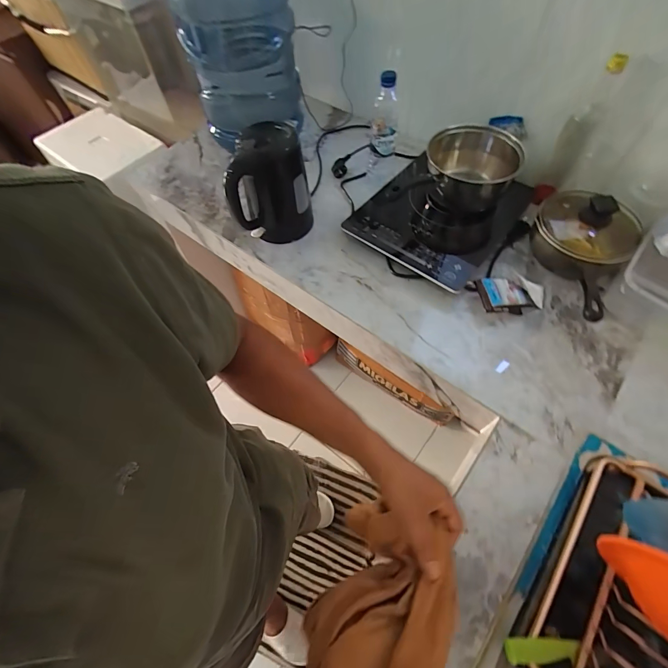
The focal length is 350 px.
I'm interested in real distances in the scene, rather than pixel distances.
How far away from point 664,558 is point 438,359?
38.3 cm

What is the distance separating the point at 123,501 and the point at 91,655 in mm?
94

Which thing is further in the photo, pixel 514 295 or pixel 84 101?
pixel 84 101

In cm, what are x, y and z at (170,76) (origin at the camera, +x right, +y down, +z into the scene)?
(-53.1, -83.7, 115.2)

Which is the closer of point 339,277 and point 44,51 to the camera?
point 339,277

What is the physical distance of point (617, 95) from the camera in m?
0.64

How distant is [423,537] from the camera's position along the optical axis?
0.36m

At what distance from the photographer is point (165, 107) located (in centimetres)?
96.5

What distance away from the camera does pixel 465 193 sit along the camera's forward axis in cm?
71.7

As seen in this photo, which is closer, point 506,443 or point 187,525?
point 187,525

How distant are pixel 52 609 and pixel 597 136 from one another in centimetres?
100.4

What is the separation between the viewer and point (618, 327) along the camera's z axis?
67.0 centimetres

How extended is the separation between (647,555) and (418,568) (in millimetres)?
201

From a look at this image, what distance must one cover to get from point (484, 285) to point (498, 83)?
0.85m

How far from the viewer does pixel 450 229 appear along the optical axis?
2.585 feet

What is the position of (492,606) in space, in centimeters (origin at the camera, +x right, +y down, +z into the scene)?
(20.9, 35.9, 46.6)

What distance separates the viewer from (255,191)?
676 millimetres

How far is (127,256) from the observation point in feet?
0.68

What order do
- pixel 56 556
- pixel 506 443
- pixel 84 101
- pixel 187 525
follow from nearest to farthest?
pixel 56 556, pixel 187 525, pixel 506 443, pixel 84 101

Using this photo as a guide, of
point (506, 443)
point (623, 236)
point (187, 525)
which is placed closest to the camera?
point (187, 525)

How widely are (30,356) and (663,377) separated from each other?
2.767 ft

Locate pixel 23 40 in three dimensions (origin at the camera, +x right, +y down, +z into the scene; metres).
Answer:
(-0.928, -0.878, 1.060)

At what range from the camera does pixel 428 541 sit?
357 mm
